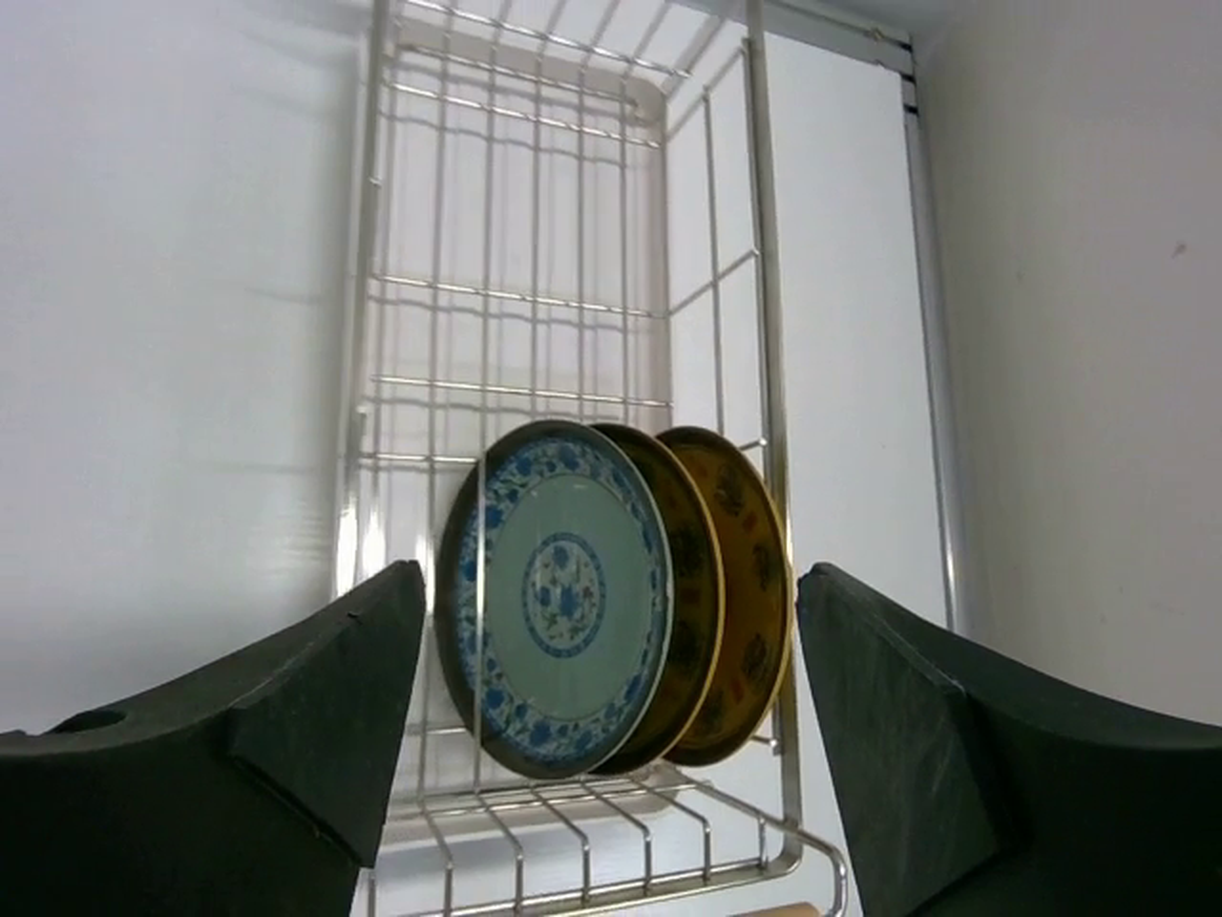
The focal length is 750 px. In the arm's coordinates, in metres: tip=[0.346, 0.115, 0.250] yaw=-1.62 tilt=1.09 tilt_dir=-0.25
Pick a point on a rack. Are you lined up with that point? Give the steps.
Rack: pixel (484, 597)
Spot straight below the gripper: (448, 603)
Gap right in the image ≈ 0.013 m
Gap up in the image ≈ 0.003 m
Image right, in the arm's axes = (cos(yaw), sin(yaw)) = (cos(-1.62), sin(-1.62)) = (-0.049, -0.999)
Image up, in the arm's axes = (-sin(yaw), cos(yaw)) = (0.999, -0.049)
Move = gap right * image right + gap up * image up = 0.013 * (-0.049, -0.999) + 0.003 * (0.999, -0.049) = (0.002, -0.013) m
New position = tip + move = (0.346, 0.115) + (0.002, -0.013) = (0.348, 0.102) m
Distance to move = sqrt(0.002^2 + (-0.013)^2) = 0.013 m
Lined up (within 0.02 m)? 0.013 < 0.02, so yes
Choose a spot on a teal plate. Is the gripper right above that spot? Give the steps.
Teal plate: pixel (556, 597)
Spot straight below the gripper: (448, 603)
Gap right in the image ≈ 0.040 m
Gap up in the image ≈ 0.002 m
Image right, in the arm's axes = (cos(yaw), sin(yaw)) = (cos(-1.62), sin(-1.62)) = (-0.049, -0.999)
Image up, in the arm's axes = (-sin(yaw), cos(yaw)) = (0.999, -0.049)
Move = gap right * image right + gap up * image up = 0.040 * (-0.049, -0.999) + 0.002 * (0.999, -0.049) = (0.000, -0.040) m
New position = tip + move = (0.346, 0.115) + (0.000, -0.040) = (0.346, 0.075) m
Distance to move = sqrt(0.000^2 + (-0.040)^2) = 0.040 m
Lined up (within 0.02 m)? 0.040 >= 0.02, so no
